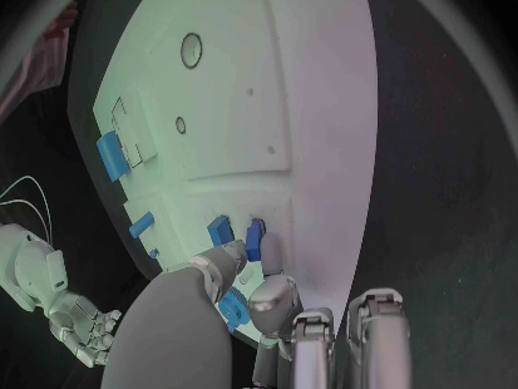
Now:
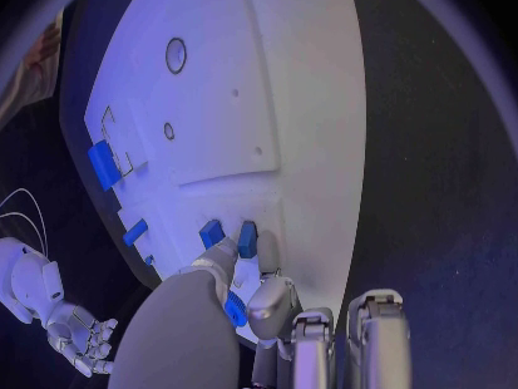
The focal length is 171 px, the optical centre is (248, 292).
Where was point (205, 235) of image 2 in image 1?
[213, 230]
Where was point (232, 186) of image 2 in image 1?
[242, 183]
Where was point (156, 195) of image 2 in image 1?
[164, 188]
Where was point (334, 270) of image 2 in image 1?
[339, 271]
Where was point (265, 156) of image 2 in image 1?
[277, 155]
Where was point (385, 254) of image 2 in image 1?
[390, 258]
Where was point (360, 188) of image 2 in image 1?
[368, 193]
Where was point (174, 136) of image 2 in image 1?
[186, 130]
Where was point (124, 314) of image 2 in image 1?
[125, 307]
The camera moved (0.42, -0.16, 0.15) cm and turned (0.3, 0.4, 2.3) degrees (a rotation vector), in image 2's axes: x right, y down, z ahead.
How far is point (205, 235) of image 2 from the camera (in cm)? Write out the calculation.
Same point in image 1: (213, 230)
Lens distortion: too large to triangulate
Depth by eye ≈ 13.9 cm
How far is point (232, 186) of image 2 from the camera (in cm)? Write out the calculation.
Same point in image 1: (242, 183)
Lens distortion: too large to triangulate
Depth by eye ≈ 12.0 cm
